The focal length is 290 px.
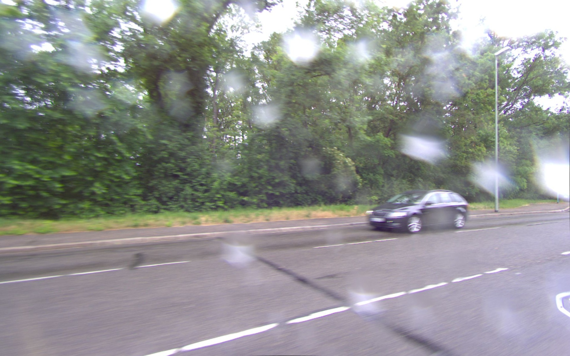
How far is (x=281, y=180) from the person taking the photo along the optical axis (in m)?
15.6

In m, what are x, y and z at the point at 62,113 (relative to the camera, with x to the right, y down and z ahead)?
(-7.97, -2.29, 10.38)

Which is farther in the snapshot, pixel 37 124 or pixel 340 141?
pixel 340 141

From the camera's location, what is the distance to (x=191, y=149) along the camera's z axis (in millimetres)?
13484

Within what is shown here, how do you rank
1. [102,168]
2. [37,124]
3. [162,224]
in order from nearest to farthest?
[162,224] < [37,124] < [102,168]

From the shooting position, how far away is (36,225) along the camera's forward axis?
8105 millimetres

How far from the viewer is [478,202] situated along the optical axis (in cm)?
2161

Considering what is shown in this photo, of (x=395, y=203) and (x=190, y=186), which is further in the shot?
(x=190, y=186)

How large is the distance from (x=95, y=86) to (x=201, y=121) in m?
4.85

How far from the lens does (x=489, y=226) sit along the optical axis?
1007 cm

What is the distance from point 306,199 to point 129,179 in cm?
879

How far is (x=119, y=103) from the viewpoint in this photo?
11278mm

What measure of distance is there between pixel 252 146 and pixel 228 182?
2.31 m

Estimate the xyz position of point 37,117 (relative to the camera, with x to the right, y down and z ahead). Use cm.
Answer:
(-851, -207, 997)

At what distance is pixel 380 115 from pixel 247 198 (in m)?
11.0

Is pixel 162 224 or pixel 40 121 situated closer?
pixel 162 224

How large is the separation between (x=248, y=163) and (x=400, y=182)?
11.2 metres

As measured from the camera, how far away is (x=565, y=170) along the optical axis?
132 ft

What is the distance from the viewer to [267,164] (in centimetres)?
1549

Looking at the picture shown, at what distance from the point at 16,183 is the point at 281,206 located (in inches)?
376

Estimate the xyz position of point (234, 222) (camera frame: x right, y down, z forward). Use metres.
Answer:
(-1.77, 1.35, 9.74)

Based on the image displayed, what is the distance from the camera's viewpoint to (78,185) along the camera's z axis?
11.8 meters

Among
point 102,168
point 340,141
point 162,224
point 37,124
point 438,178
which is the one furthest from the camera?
point 438,178
